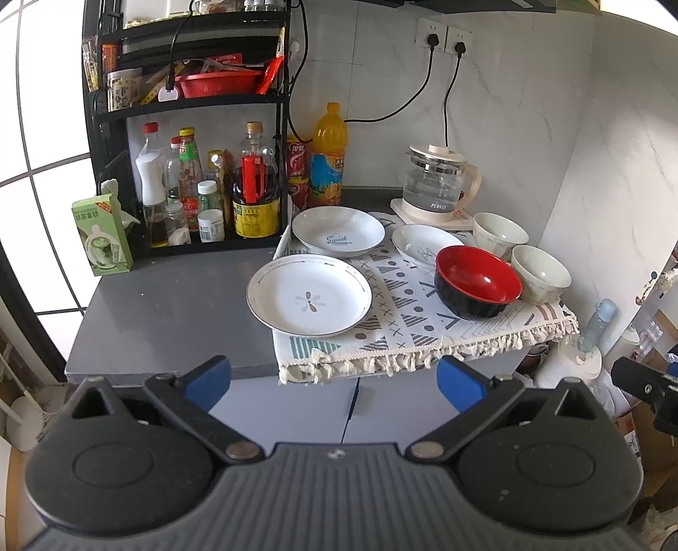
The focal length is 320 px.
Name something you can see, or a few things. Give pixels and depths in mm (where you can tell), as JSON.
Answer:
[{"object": "flower plate", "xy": [309, 295], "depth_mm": 530}, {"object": "bottle rack", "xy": [187, 127]}, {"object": "lettered plate", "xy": [338, 232], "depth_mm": 713}, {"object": "kettle", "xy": [439, 187], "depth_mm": 703}, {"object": "fringed cloth", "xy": [407, 322], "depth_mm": 506}, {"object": "big bowl", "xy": [478, 282], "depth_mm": 566}]

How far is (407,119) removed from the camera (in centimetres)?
74.8

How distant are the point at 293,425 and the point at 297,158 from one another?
58.3 centimetres

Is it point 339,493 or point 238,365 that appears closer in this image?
point 339,493

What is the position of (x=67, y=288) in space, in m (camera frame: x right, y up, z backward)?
(-0.923, -0.018, -0.786)

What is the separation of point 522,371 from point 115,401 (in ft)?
3.970

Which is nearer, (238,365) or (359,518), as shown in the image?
(359,518)

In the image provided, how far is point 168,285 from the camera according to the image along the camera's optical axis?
528 millimetres

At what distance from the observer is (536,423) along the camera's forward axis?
0.061 meters

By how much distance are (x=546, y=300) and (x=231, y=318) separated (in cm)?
61.2

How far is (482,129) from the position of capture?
812mm

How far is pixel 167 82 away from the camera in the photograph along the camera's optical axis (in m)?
0.421

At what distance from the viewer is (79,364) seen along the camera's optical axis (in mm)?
362

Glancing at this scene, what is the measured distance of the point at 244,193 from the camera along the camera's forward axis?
574 millimetres

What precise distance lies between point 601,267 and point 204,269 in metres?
1.321

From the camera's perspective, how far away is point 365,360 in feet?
1.462

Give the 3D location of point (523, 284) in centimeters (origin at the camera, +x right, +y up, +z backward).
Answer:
(37.9, -0.3, -55.6)

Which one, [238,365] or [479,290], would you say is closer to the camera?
[238,365]
